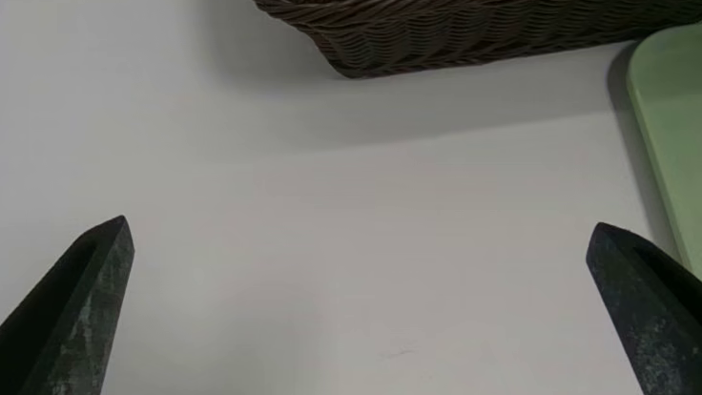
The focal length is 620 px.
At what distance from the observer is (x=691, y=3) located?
0.353 metres

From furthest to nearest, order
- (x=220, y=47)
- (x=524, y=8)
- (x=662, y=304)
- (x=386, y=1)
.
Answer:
1. (x=220, y=47)
2. (x=524, y=8)
3. (x=386, y=1)
4. (x=662, y=304)

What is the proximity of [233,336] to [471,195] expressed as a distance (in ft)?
0.513

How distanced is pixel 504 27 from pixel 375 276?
0.510 feet

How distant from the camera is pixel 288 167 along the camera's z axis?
14.95 inches

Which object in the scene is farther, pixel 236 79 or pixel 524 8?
pixel 236 79

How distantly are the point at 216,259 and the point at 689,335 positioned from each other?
293 millimetres

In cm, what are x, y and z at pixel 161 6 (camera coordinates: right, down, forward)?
(-13.9, -13.9, 45.7)

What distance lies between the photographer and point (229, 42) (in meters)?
0.433

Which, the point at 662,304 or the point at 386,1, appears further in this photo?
the point at 386,1

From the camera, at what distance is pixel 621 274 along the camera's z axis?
11.4cm

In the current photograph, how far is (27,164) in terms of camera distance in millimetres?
402

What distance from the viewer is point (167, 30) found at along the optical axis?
0.445 m

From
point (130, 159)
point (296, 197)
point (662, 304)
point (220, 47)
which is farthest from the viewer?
point (220, 47)

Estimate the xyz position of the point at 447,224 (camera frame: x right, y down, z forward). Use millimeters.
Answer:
(54, 16, 351)

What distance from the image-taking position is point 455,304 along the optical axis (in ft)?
1.076

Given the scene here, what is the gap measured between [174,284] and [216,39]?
0.595 feet

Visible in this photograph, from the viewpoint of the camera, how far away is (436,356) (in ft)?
1.035

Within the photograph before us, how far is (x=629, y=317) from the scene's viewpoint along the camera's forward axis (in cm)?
11.1

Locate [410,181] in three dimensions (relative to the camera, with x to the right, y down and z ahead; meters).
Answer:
(0.034, -0.008, 0.366)

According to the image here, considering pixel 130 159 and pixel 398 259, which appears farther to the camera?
pixel 130 159

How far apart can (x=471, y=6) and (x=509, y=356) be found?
0.571ft

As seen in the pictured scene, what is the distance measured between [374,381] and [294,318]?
5.6 cm
